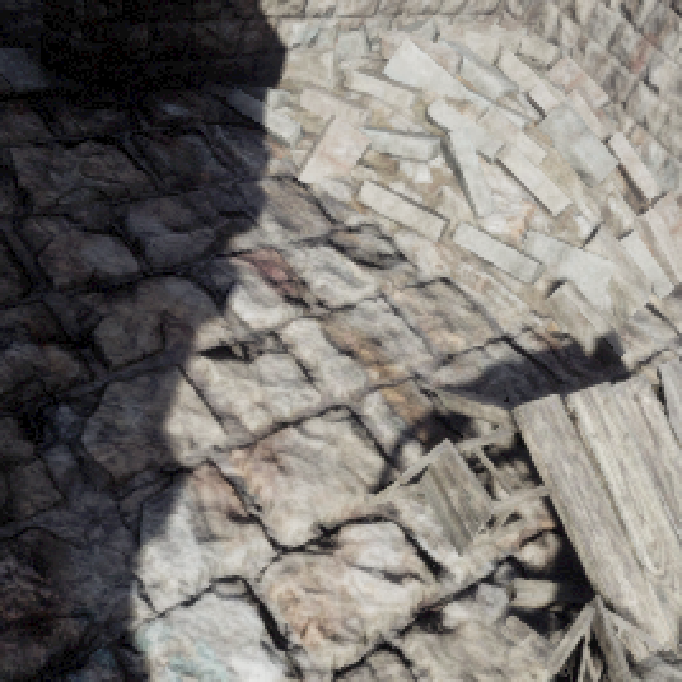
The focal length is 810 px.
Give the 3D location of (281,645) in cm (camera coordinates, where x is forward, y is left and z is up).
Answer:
(485, 33, -180)

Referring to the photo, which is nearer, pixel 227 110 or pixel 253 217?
pixel 253 217

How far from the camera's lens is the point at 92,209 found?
6.92m

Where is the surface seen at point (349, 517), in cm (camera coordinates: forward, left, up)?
(561, -9, -122)

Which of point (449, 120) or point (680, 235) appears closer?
point (449, 120)

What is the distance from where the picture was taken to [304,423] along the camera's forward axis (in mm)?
6051

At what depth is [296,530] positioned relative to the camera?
543cm

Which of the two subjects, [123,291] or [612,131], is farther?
[612,131]

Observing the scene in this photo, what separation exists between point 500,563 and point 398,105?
197 inches

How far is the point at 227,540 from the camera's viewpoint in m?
5.25

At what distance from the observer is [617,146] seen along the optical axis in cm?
881

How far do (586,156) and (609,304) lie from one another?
64.9 inches

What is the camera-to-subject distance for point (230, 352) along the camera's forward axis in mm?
6314

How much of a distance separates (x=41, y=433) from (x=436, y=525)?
269 cm

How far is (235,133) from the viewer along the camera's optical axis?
27.1ft

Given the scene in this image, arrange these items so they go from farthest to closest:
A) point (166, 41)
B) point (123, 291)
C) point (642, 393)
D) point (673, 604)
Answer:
point (166, 41)
point (123, 291)
point (642, 393)
point (673, 604)

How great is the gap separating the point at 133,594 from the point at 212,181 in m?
4.03

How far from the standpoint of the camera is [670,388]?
5.83 metres

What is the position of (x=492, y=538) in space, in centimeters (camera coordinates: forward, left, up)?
(568, -110, -140)

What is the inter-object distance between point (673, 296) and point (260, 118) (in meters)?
4.81

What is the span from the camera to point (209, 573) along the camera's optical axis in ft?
16.6

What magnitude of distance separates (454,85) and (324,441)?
14.8 ft

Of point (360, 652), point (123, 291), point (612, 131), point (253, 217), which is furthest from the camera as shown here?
point (612, 131)
